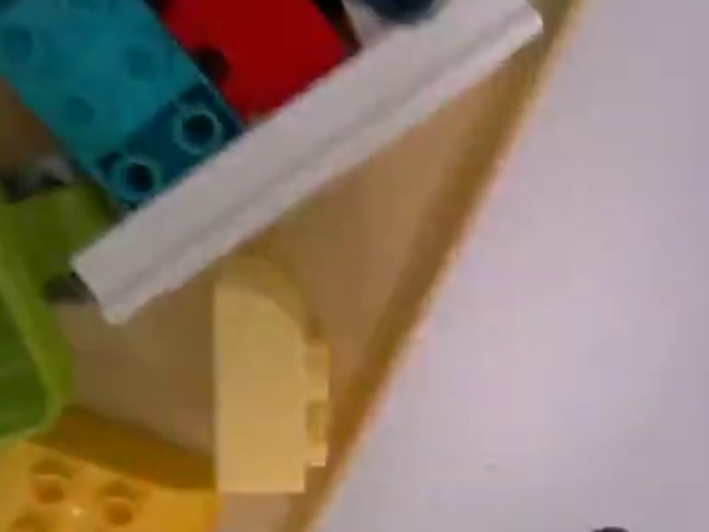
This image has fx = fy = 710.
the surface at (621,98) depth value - 6.8 inches
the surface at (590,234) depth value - 7.1 inches
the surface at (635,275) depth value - 7.2 inches
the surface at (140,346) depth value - 7.1 inches
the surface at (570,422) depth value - 7.5 inches
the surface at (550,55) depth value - 6.4 inches
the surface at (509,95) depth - 6.6 inches
